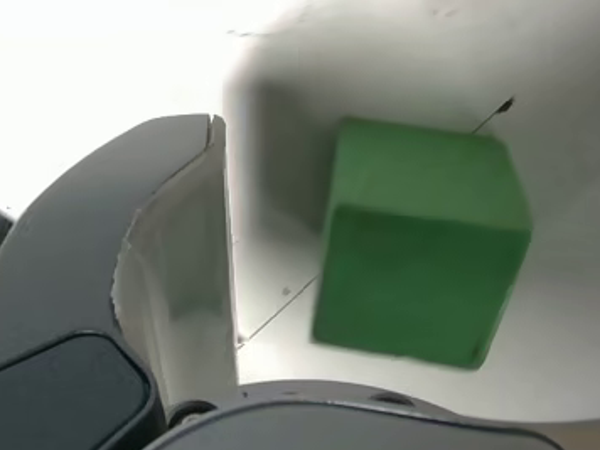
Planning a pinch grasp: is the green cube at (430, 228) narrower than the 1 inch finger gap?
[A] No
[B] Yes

[A]

